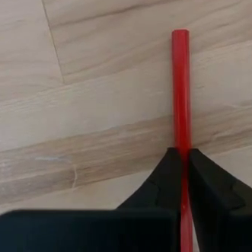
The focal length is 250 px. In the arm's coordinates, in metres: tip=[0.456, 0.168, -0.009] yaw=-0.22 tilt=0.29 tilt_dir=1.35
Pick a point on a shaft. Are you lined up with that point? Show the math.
Shaft: pixel (180, 150)
Spot straight below the gripper: (182, 158)
Gap right in the picture ≈ -0.001 m
Gap up in the picture ≈ 0.004 m
Picture right, in the arm's axes = (cos(yaw), sin(yaw)) = (cos(-0.22), sin(-0.22)) = (0.976, -0.218)
Picture up, in the arm's axes = (-sin(yaw), cos(yaw)) = (0.218, 0.976)
Move = gap right * picture right + gap up * picture up = -0.001 * (0.976, -0.218) + 0.004 * (0.218, 0.976) = (0.000, 0.004) m
Goal = tip + move = (0.456, 0.168) + (0.000, 0.004) = (0.456, 0.172) m
Length of the move = sqrt(0.000^2 + 0.004^2) = 0.004 m
Lined up (within 0.02 m)? 0.004 < 0.02, so yes
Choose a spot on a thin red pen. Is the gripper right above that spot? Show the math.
Thin red pen: pixel (180, 92)
Spot straight below the gripper: (182, 158)
Gap right in the picture ≈ -0.001 m
Gap up in the picture ≈ 0.028 m
Picture right, in the arm's axes = (cos(yaw), sin(yaw)) = (cos(-0.22), sin(-0.22)) = (0.976, -0.218)
Picture up, in the arm's axes = (-sin(yaw), cos(yaw)) = (0.218, 0.976)
Move = gap right * picture right + gap up * picture up = -0.001 * (0.976, -0.218) + 0.028 * (0.218, 0.976) = (0.005, 0.028) m
Goal = tip + move = (0.456, 0.168) + (0.005, 0.028) = (0.461, 0.196) m
Length of the move = sqrt(0.005^2 + 0.028^2) = 0.028 m
Lined up (within 0.02 m)? 0.028 >= 0.02, so no
